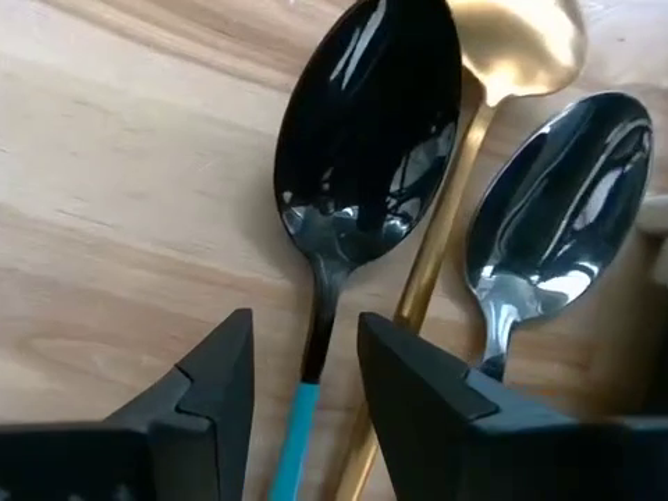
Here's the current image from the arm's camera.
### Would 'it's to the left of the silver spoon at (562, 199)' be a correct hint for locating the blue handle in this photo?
yes

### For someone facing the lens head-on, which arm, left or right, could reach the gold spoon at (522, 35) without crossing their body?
left

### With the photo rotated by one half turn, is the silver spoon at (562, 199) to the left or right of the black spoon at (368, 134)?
left

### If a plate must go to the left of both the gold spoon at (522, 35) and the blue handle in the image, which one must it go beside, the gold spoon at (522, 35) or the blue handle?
the blue handle

